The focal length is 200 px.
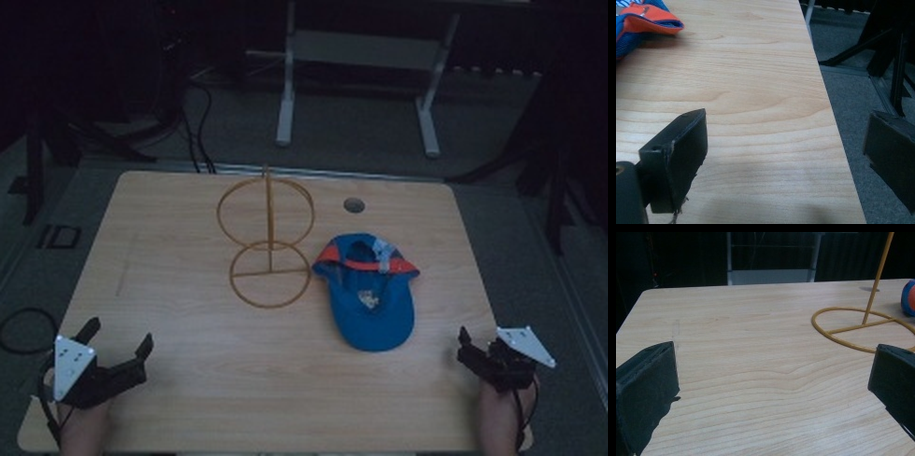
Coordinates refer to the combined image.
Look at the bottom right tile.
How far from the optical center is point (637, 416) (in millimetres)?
61

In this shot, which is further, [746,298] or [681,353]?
[746,298]

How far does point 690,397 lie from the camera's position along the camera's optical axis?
0.185 m

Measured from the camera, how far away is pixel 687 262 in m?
1.565

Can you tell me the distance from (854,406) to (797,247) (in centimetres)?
204.5

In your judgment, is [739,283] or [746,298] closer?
[746,298]

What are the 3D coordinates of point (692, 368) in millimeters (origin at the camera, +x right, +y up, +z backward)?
(-82, -28, -221)

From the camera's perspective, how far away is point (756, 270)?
177.1cm

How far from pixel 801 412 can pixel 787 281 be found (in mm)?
1837

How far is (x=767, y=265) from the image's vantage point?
1973 millimetres

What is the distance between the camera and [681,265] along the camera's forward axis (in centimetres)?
161.9

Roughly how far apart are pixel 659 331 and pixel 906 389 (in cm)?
30.0

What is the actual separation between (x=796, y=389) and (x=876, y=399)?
7.6 cm

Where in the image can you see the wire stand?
[866, 327]

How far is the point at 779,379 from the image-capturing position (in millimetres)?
214

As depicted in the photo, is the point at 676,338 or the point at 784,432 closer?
the point at 784,432

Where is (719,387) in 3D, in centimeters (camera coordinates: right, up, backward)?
(-4.6, -4.3, -19.9)

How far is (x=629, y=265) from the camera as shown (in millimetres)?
1107
